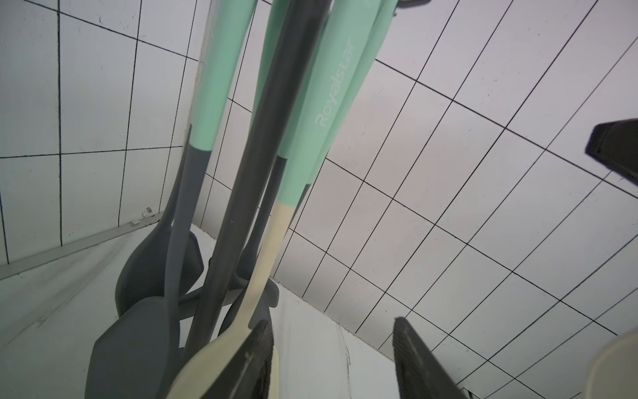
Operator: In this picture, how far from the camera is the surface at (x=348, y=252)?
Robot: About 451 millimetres from the camera.
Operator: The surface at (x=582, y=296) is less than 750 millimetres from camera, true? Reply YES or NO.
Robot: YES
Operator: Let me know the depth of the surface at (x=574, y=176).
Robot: Estimated at 312 millimetres.
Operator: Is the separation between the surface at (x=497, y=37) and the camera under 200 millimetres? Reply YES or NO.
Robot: NO
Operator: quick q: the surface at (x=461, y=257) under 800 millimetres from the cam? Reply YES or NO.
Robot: YES
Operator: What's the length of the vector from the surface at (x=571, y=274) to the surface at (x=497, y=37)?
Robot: My estimate is 345 millimetres.
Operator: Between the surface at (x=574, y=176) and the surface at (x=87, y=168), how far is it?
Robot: 716 millimetres or so.
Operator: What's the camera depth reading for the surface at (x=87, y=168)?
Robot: About 342 millimetres from the camera.
